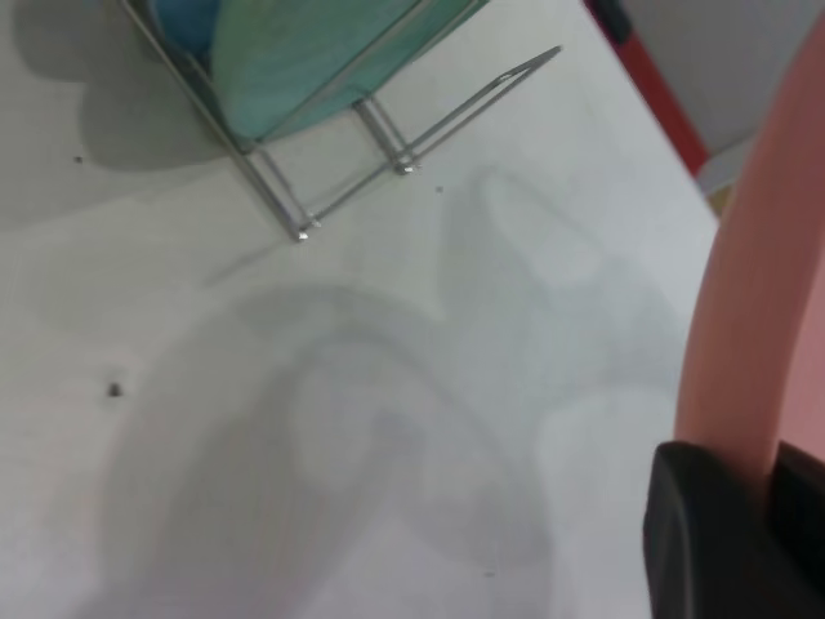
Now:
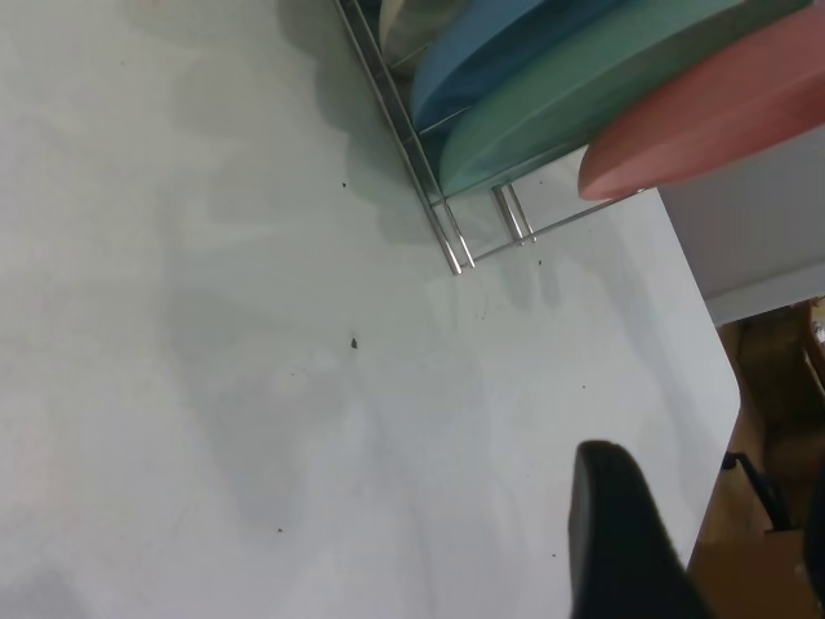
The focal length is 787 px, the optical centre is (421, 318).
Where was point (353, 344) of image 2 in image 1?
[113, 392]
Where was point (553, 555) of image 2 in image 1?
[492, 572]
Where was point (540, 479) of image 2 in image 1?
[463, 477]
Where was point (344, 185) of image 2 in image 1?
[80, 159]
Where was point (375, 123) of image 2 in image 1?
[134, 57]
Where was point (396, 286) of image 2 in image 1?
[192, 284]
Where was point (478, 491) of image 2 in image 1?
[362, 529]
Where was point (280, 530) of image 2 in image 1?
out of view
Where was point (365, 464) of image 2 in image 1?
[154, 559]
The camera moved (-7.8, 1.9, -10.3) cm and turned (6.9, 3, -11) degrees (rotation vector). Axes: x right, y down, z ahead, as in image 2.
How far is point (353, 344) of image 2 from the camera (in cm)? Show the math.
In image 1: (113, 392)
Lens distortion: small
Corrected for the turn = (113, 392) rotated by (-6.9, -3, 11) degrees = (42, 424)
Disparity in x = 42 - 353 = -311 px
Pixels from centre = 42 - 421 = -379 px
Depth = (focal length · move right - pixels from centre · move ahead) / disparity = (787 · (-7.8) - (-379) · (-10.3)) / (-311) = (-6138.6 - 3903.7) / (-311) = -10042.3 / (-311) = 32.3 cm
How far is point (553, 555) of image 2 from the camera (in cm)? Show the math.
In image 1: (492, 572)
Lens distortion: small
Corrected for the turn = (492, 572) rotated by (-6.9, -3, 11) degrees = (392, 686)
Disparity in x = 392 - 553 = -161 px
Pixels from centre = 392 - 421 = -29 px
Depth = (focal length · move right - pixels from centre · move ahead) / disparity = (787 · (-7.8) - (-29) · (-10.3)) / (-161) = (-6138.6 - 298.7) / (-161) = -6437.3 / (-161) = 40.0 cm
